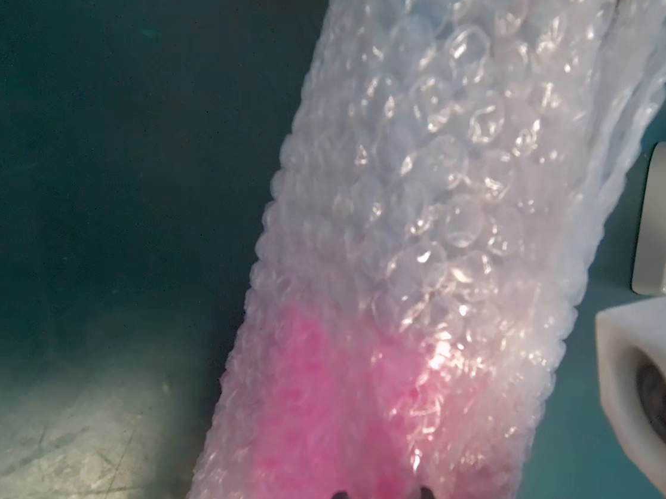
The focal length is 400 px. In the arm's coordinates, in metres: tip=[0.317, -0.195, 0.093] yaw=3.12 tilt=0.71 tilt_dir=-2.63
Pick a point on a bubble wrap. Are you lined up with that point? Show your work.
Bubble wrap: at (484, 85)
Spot straight below the gripper: (387, 474)
Gap right in the picture ≈ 0.009 m
Gap up in the picture ≈ 0.080 m
Picture right, in the arm's axes = (cos(yaw), sin(yaw)) = (cos(3.12), sin(3.12)) = (-1.000, 0.022)
Picture up, in the arm's axes = (-sin(yaw), cos(yaw)) = (-0.022, -1.000)
Move = gap right * picture right + gap up * picture up = 0.009 * (-1.000, 0.022) + 0.080 * (-0.022, -1.000) = (-0.011, -0.080) m
New position = tip + move = (0.317, -0.195) + (-0.011, -0.080) = (0.306, -0.275) m
Length of the move = sqrt((-0.011)^2 + (-0.080)^2) = 0.081 m
Lined up (within 0.02 m)? 0.081 >= 0.02, so no
